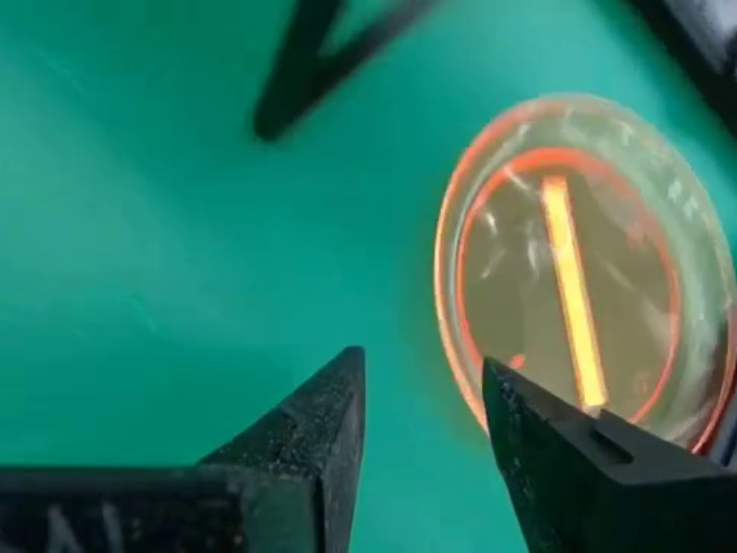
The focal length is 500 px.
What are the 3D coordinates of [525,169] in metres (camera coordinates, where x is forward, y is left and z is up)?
(0.195, -0.062, 0.042)

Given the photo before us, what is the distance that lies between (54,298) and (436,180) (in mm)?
126

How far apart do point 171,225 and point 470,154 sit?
0.109m

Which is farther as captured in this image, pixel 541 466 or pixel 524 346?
pixel 524 346

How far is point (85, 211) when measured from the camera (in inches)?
5.40

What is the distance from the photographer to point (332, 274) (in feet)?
0.525

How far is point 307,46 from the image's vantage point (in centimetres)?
17.2

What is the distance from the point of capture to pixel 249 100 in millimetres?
161

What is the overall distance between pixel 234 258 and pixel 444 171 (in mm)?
83

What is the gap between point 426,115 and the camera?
0.185m

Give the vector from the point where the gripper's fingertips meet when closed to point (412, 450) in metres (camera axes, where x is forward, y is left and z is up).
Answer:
(0.050, -0.003, -0.037)

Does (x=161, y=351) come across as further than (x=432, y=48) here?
No

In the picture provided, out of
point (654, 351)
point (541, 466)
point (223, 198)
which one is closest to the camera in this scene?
point (541, 466)

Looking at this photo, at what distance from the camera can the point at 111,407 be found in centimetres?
13.0

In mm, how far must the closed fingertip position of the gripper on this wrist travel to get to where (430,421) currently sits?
62

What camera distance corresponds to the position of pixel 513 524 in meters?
0.167

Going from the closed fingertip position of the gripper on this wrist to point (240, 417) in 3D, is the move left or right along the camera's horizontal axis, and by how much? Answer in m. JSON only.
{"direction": "left", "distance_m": 0.047}

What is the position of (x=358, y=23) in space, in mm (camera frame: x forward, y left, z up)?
(183, 4, 93)

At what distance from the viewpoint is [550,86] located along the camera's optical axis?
0.213 meters

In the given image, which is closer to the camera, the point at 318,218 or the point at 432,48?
the point at 318,218

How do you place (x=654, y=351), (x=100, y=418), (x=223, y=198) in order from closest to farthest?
(x=100, y=418) → (x=223, y=198) → (x=654, y=351)

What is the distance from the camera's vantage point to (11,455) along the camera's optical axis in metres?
0.120

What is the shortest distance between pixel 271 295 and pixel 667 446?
11.2 cm

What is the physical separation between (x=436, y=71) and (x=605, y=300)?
11.2 centimetres

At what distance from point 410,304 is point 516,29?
0.133 metres

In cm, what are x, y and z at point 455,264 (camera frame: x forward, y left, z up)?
(17.5, -3.1, 0.4)

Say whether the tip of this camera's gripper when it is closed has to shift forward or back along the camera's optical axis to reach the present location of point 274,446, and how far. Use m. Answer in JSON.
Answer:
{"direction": "back", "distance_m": 0.046}
